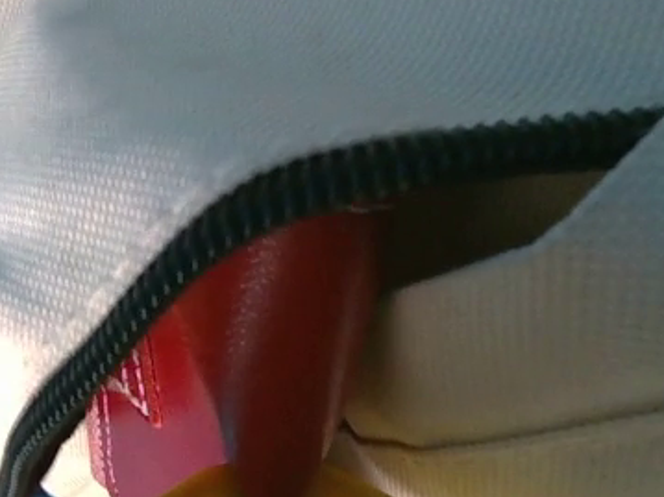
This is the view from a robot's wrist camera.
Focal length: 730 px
Query: Can you estimate how far the spot at (306, 492) is from the spot at (583, 156), in centimetres? Number only.
Result: 4.6
Query: whether the spot at (370, 440) is farther from the viewer than the spot at (300, 231)
Answer yes or no.
Result: Yes
Query: depth of the spot at (317, 241)
Use centimetres. Number only.
Result: 7.5
